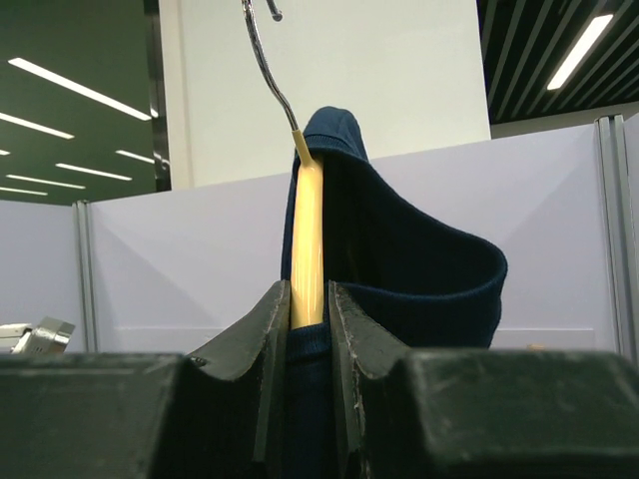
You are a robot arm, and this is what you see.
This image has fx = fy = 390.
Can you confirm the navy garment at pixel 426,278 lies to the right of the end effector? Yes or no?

Yes

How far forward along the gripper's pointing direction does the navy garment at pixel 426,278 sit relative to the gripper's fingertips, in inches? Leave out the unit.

1.0

